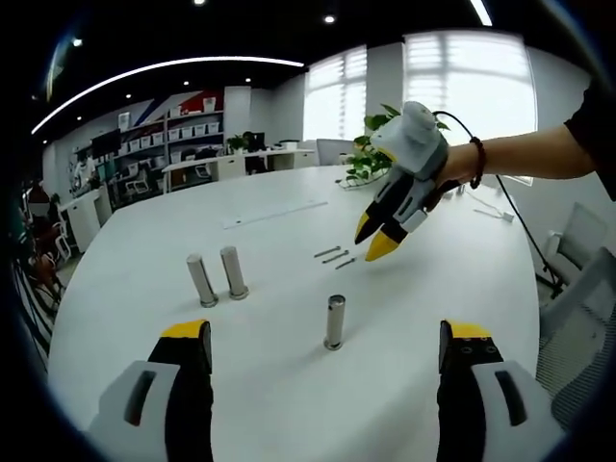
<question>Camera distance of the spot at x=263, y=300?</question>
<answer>The spot at x=263, y=300 sits about 230 millimeters away.</answer>
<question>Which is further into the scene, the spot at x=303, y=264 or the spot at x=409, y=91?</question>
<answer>The spot at x=409, y=91 lies farther out.</answer>
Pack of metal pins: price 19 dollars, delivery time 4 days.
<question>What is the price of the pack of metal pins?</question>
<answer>The pack of metal pins costs 19 dollars.</answer>
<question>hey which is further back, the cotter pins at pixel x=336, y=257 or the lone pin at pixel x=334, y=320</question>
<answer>The cotter pins is more distant.</answer>
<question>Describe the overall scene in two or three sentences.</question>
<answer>A wide fisheye view shows a white table in an office-like room, with metal cylinders and a few small thin metal pieces on it. On the right, a person's arm reaches in with a hand-held gripper that has yellow-tipped jaws. Shelves, desks, plants and bright windows fill the background.</answer>
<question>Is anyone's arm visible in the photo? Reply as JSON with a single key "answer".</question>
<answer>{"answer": "yes"}</answer>
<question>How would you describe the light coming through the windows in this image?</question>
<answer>Very bright, overexposed</answer>
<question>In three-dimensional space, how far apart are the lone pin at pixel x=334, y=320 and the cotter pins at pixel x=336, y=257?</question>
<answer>Around 169 millimeters, point to point.</answer>
